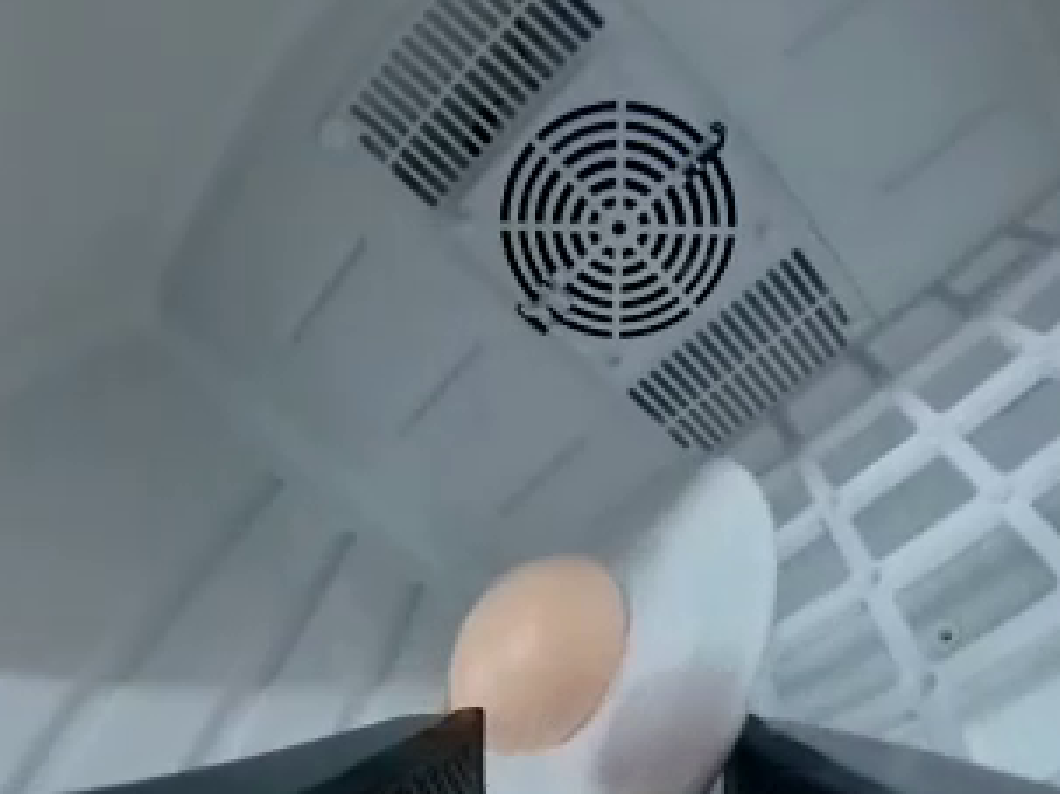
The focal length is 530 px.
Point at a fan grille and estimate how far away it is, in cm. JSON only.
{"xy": [620, 197], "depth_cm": 16.9}
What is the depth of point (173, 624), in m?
0.143
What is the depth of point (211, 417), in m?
0.202
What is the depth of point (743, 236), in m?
0.177
